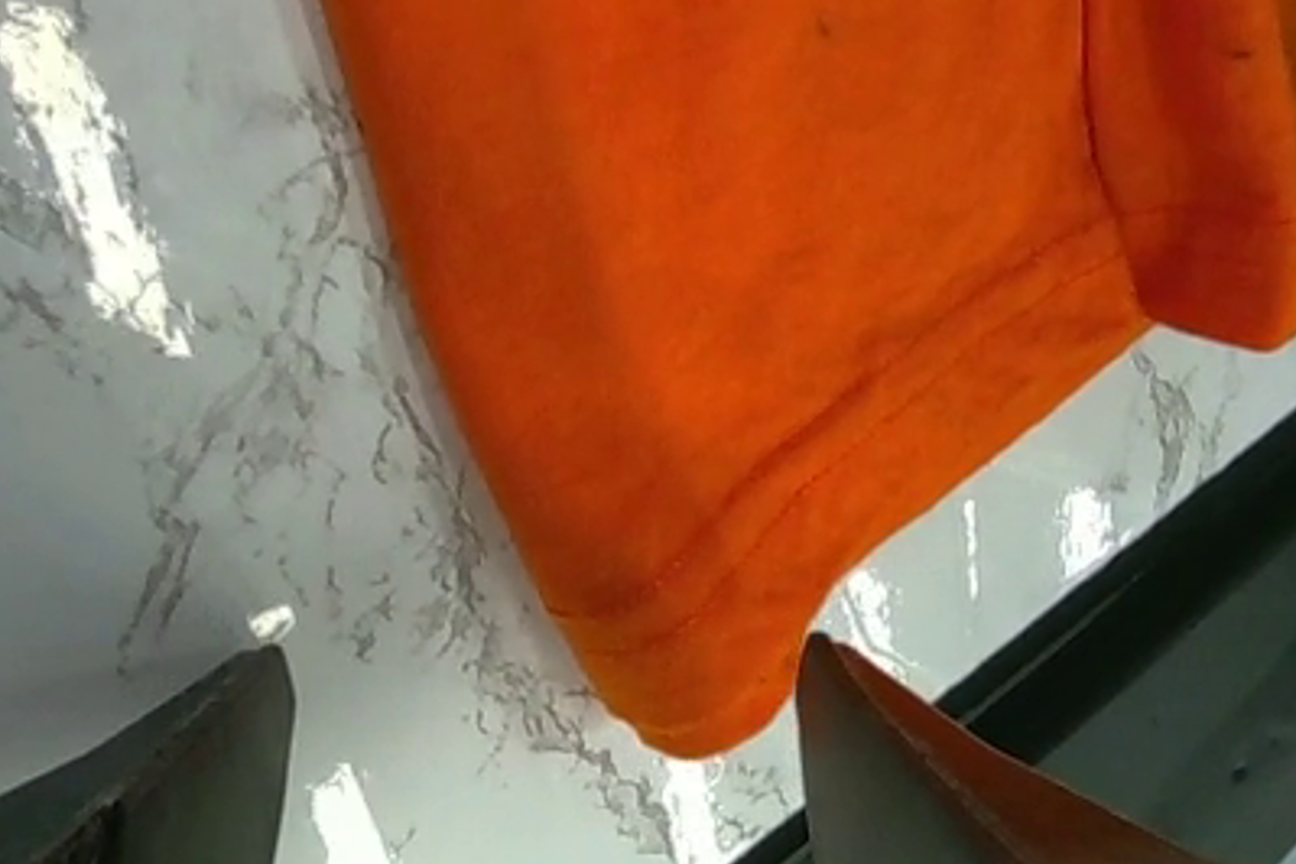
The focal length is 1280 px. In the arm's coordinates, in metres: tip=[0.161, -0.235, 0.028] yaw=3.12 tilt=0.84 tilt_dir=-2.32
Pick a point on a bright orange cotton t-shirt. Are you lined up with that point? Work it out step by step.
Bright orange cotton t-shirt: at (816, 86)
Spot straight below the gripper: (439, 626)
Error right in the picture ≈ 0.058 m
Error up in the picture ≈ 0.067 m
Picture right, in the arm's axes = (cos(yaw), sin(yaw)) = (cos(3.12), sin(3.12)) = (-1.000, 0.022)
Picture up, in the arm's axes = (-sin(yaw), cos(yaw)) = (-0.022, -1.000)
Move = error right × picture right + error up × picture up = 0.058 × (-1.000, 0.022) + 0.067 × (-0.022, -1.000) = (-0.059, -0.066) m
Target = tip + move = (0.161, -0.235) + (-0.059, -0.066) = (0.102, -0.301) m
Length of the move = √((-0.059)² + (-0.066)²) = 0.089 m
Lined up (within 0.02 m)? 0.089 ≥ 0.02, so no
